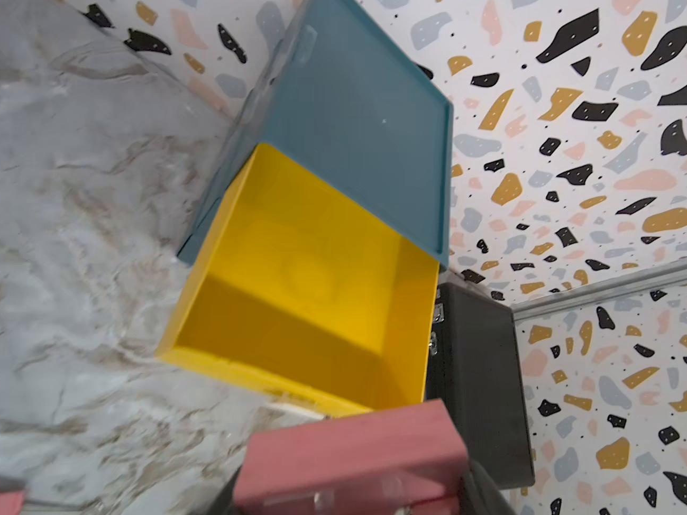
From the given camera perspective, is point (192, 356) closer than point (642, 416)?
Yes

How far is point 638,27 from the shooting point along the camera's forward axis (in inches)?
13.79

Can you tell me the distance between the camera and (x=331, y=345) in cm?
30.3

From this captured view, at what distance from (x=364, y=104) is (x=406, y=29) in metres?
0.141

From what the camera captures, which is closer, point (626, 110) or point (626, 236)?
point (626, 110)

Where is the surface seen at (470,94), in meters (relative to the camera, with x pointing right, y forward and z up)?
(0.154, 0.434, 0.183)

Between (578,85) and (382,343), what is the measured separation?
13.88 inches

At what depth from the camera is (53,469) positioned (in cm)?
28.8

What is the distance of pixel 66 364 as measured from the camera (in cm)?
31.4

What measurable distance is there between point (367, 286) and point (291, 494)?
272mm

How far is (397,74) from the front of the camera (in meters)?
0.360

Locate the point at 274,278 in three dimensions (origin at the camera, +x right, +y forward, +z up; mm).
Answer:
(-55, 287, -17)

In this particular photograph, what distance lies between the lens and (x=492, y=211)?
58.4 centimetres

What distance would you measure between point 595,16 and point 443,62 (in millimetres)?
146

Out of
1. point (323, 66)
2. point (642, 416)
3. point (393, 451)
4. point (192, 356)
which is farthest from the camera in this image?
point (642, 416)

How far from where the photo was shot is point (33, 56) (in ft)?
1.242

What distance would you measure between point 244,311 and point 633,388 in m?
0.681

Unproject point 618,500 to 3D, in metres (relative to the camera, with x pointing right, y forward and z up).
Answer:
(0.452, 0.542, -0.373)

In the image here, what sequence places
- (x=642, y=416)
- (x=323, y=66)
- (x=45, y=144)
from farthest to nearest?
(x=642, y=416) → (x=45, y=144) → (x=323, y=66)

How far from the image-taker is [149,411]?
0.338 meters

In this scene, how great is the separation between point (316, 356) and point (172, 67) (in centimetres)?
39.4

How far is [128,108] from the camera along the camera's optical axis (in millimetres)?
419

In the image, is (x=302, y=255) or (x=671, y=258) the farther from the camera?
(x=671, y=258)
